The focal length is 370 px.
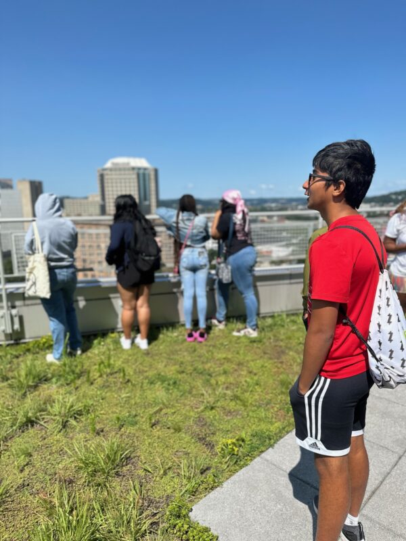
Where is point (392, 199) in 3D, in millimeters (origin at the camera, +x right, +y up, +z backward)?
(3516, 1315, -6914)

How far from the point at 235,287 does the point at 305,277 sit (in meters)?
3.32

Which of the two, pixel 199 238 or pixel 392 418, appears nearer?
pixel 392 418

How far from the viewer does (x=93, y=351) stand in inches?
180

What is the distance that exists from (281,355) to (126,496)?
2.61m

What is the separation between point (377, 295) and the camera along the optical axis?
60.3 inches

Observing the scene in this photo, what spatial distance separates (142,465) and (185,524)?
0.62 metres

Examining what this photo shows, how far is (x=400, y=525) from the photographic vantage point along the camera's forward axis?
6.69ft

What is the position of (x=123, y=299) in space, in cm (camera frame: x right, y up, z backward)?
(-95, -34, -443)

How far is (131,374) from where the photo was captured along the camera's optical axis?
3955mm

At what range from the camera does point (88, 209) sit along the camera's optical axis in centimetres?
2969

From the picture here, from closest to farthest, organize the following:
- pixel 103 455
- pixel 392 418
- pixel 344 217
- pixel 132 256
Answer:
pixel 344 217 < pixel 103 455 < pixel 392 418 < pixel 132 256

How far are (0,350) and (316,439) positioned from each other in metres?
4.15

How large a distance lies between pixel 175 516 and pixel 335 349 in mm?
1418

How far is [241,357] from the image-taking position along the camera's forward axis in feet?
14.4

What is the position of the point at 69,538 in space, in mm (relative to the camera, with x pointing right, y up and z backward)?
(-688, -1381, -1915)

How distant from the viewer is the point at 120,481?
2.45 m

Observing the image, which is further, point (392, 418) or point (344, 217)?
point (392, 418)

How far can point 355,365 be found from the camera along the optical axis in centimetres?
156

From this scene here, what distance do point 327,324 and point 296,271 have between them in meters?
4.51

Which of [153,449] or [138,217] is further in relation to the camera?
[138,217]

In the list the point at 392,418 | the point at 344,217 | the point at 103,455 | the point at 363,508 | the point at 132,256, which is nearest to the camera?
the point at 344,217

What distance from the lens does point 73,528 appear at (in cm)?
197
